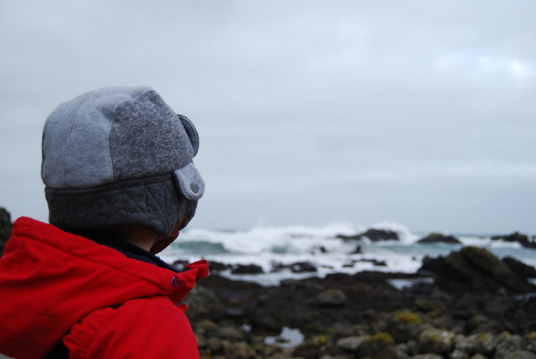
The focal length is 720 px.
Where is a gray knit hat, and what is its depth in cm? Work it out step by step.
Location: (120, 162)
Edges: (43, 151), (199, 174)
Size in pixels = √((199 − 43)² + (174 − 151)²) = 158 px
Real size ≈ 20.0 cm
Distance = focal length × real size ÷ size in pixels = 720 × 20.0 ÷ 158 = 91.1 cm
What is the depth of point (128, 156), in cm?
90.1
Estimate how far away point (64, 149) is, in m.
0.89
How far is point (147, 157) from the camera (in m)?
0.91
